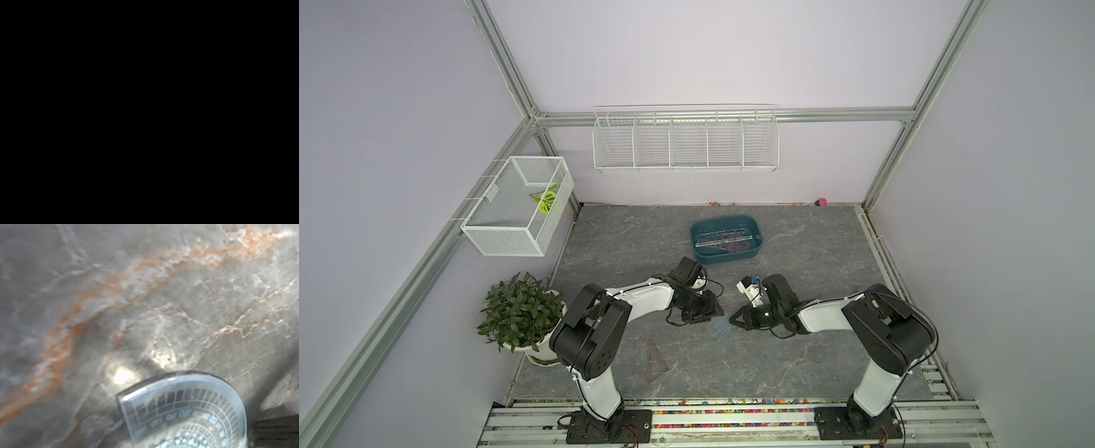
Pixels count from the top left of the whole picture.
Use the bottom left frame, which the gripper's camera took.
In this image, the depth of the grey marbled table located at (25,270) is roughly 6.2 cm.
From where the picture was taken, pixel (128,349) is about 8.1 cm away.
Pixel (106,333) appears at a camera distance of 7.6 cm.
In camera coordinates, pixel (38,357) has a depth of 6.9 cm.
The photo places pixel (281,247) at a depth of 9.7 cm.
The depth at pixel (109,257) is 6.9 cm.
